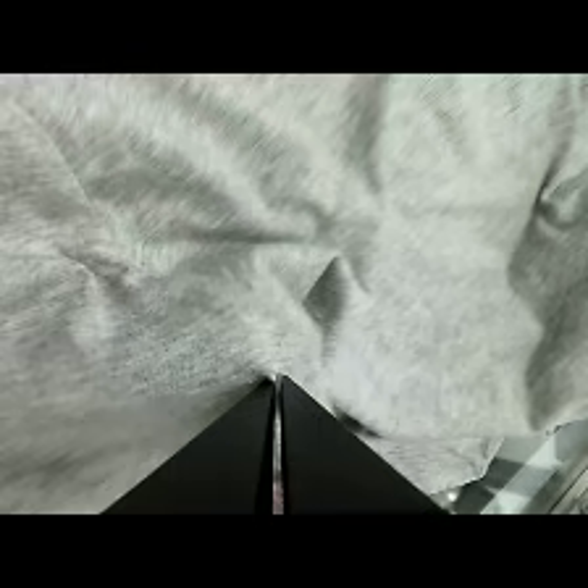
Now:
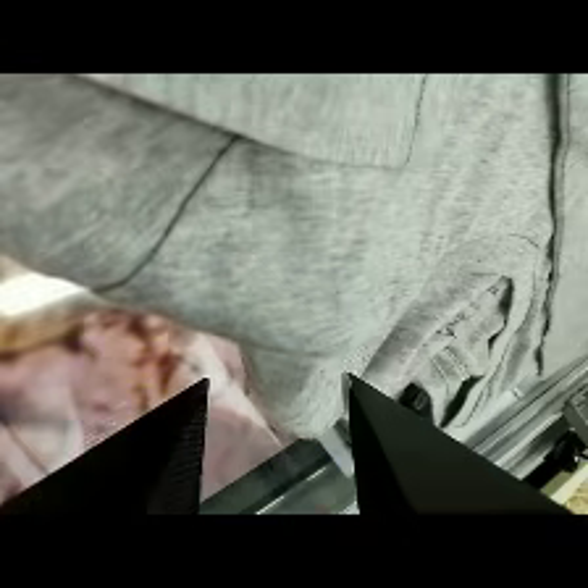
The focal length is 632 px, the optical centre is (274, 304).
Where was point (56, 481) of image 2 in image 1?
on the gripper
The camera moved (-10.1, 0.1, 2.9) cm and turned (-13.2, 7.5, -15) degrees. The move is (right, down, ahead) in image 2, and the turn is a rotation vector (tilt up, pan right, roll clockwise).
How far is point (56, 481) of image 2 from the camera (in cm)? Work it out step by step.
Match in image 1: it moves with the camera, so can't triangulate
Estimated depth ≈ 11.1 cm
